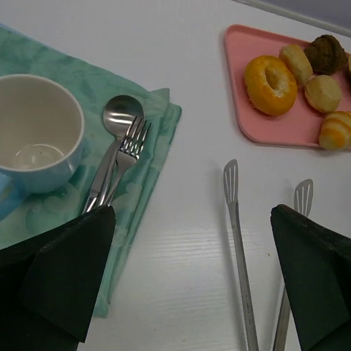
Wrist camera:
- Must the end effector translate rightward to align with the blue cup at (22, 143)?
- nope
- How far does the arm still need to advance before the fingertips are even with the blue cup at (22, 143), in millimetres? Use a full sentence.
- Projected onto the approach axis, the distance from the fingertips to the blue cup at (22, 143) comes to 117 millimetres.
